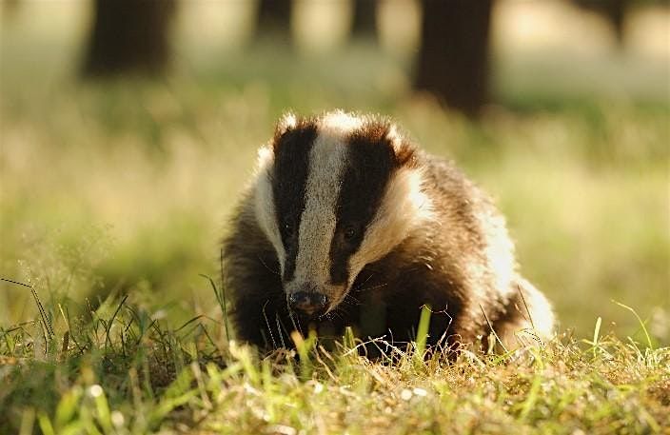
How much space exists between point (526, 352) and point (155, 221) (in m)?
4.42

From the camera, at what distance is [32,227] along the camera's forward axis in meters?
4.45

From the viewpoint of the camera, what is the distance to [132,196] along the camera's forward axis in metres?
7.99

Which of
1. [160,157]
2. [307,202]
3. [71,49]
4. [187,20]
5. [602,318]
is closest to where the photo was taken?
[307,202]

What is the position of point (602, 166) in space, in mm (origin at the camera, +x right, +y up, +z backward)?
(2334, 448, -9906)

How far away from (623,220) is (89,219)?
3.72 meters

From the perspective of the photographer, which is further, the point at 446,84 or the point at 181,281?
the point at 446,84

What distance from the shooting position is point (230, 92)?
39.5ft

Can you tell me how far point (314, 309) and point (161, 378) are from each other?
0.62 meters

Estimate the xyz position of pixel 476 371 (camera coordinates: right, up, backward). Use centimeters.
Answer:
(41, -45, -332)

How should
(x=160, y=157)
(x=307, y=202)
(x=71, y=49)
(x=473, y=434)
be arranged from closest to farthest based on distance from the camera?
(x=473, y=434) < (x=307, y=202) < (x=160, y=157) < (x=71, y=49)

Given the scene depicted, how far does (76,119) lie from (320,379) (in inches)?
280

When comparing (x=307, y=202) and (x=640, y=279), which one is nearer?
(x=307, y=202)

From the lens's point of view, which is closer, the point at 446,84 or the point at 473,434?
the point at 473,434

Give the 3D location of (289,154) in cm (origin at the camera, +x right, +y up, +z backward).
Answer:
(-16, 23, -411)

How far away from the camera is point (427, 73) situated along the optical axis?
11.7 meters

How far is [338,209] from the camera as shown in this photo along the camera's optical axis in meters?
3.89

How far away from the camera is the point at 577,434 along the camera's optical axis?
107 inches

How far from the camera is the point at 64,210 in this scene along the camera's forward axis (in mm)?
7668

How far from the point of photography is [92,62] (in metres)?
13.0

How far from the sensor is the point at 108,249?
414 cm

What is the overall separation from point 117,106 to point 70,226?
3.99m

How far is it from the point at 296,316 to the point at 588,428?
1430 mm
